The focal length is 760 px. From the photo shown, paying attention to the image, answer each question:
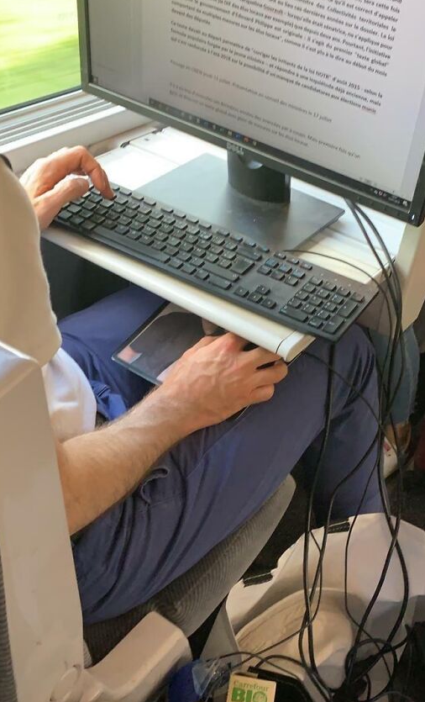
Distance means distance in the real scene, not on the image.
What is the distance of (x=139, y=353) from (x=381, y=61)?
1.68 ft

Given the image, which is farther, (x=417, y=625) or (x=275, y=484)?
(x=417, y=625)

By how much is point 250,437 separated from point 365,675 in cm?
52

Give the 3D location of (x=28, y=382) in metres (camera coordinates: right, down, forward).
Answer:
(-0.13, 0.02, 0.52)

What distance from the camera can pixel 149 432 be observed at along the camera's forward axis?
3.04ft

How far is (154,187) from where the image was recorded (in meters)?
1.20

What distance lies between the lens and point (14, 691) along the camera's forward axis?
26.7 inches

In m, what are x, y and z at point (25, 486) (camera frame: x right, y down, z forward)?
(-0.14, 0.10, 0.57)

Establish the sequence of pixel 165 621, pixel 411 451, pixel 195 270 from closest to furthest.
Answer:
1. pixel 165 621
2. pixel 195 270
3. pixel 411 451

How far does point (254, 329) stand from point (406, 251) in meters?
0.27

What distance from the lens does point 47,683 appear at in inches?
28.5

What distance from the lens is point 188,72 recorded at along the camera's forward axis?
1.12 metres

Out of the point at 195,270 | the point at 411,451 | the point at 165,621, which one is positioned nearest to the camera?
the point at 165,621

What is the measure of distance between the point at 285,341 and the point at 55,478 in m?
0.43

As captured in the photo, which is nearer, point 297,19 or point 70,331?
point 297,19

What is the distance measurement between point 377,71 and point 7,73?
88 cm

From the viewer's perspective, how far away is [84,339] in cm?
114

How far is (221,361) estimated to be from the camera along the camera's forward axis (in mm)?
1007

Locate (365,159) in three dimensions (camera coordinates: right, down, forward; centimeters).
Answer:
(20, -26, 101)

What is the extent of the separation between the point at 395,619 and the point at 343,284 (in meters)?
0.58

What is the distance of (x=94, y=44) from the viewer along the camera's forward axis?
120cm

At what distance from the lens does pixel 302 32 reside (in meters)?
0.97

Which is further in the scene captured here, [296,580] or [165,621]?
[296,580]
